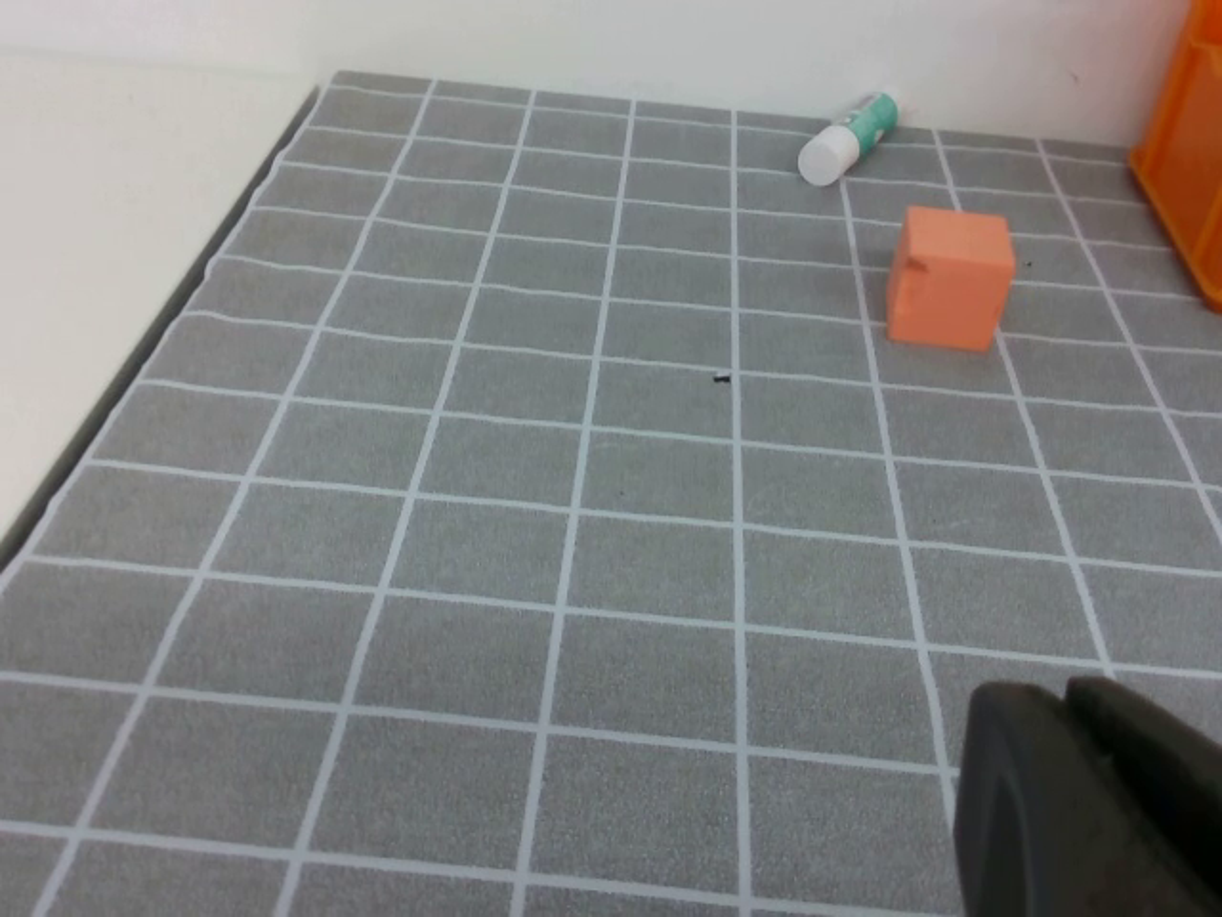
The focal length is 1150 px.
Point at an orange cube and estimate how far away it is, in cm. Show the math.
Location: (951, 272)
Edge pixels: (943, 346), (960, 212)
Size in the image = sqrt((960 - 943)^2 + (346 - 212)^2) = 135 px
Real size ≈ 5.0 cm
Distance from the camera = focal length * real size / size in the image = 1150 * 5.0 / 135 = 42.6 cm
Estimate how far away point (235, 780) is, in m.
0.278
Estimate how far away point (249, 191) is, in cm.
50.1
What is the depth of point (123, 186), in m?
0.499
